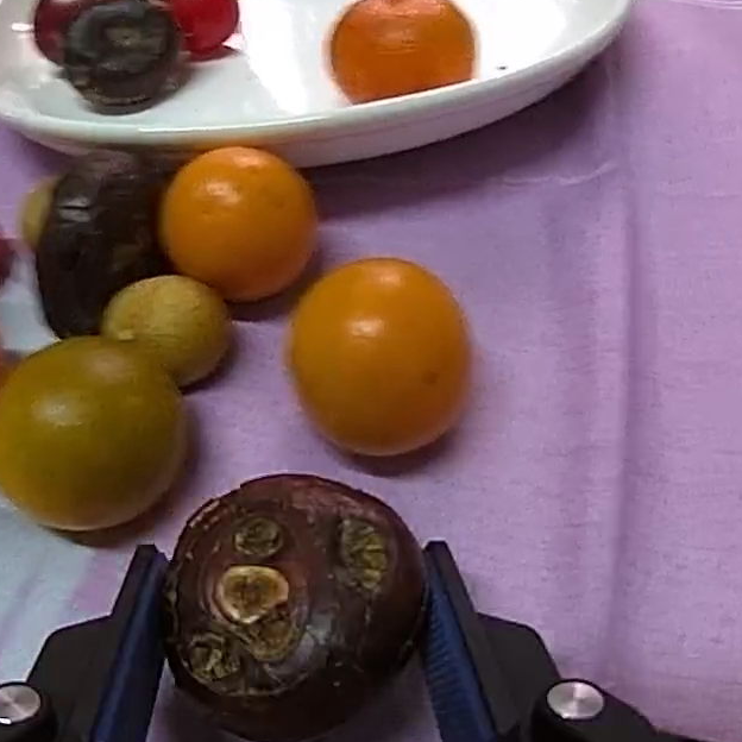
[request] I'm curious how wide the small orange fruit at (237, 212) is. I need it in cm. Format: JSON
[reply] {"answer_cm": 3.7}
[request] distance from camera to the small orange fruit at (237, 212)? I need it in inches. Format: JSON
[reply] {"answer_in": 6.2}
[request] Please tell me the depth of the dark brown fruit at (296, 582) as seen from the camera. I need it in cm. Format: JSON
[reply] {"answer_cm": 10.2}
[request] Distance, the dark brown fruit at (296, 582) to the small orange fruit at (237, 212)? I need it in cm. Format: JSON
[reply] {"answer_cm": 8.7}
